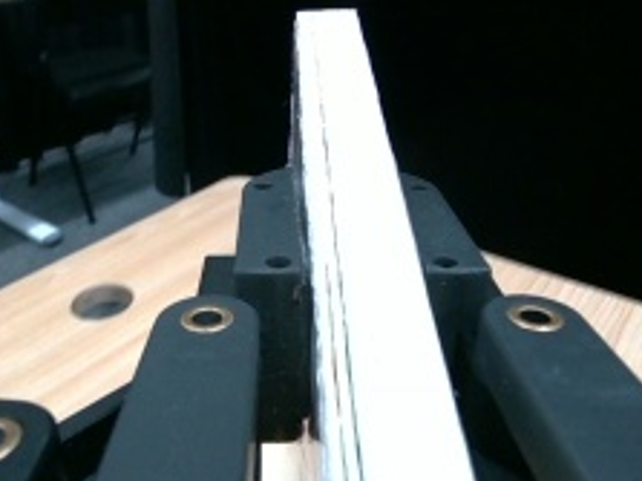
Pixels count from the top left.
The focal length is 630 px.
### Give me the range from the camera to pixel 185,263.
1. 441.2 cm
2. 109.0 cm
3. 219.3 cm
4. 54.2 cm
4

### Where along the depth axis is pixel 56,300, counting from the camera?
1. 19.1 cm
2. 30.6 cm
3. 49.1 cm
3

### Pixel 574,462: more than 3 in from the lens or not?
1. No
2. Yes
1

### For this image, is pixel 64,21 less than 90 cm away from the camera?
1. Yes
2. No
2

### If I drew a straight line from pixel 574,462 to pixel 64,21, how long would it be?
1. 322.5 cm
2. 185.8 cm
2

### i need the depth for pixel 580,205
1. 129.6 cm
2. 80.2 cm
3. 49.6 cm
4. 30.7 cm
2

